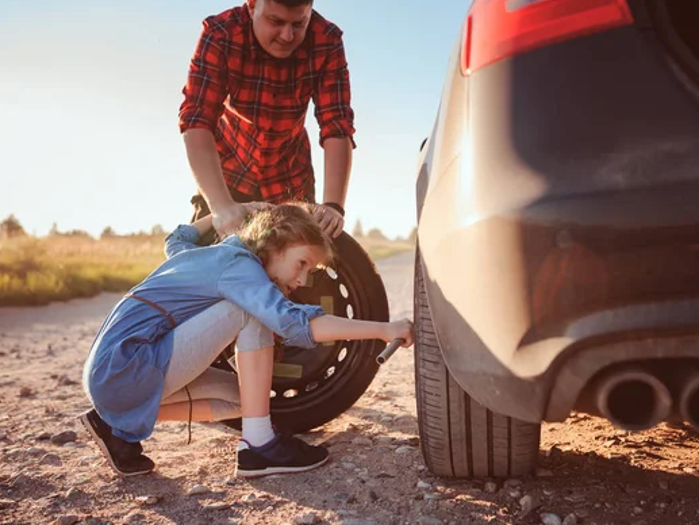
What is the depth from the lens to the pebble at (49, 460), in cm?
246.2
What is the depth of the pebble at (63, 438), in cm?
272.3
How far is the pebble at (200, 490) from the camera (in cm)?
214.9
